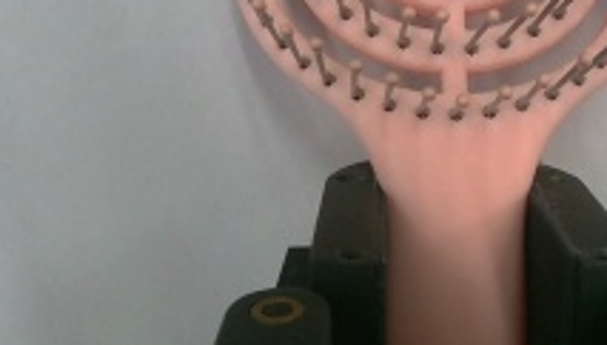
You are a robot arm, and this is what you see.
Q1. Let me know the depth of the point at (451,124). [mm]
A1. Depth: 90 millimetres.

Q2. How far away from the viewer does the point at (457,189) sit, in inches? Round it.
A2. The depth is 3 inches.

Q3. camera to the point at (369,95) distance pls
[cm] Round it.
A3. The camera is 9 centimetres from the point at (369,95).

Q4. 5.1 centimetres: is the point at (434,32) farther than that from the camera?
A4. Yep

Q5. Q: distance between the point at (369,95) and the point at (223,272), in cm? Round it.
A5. About 5 centimetres apart.

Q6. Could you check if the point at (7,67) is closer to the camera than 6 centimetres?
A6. Nope

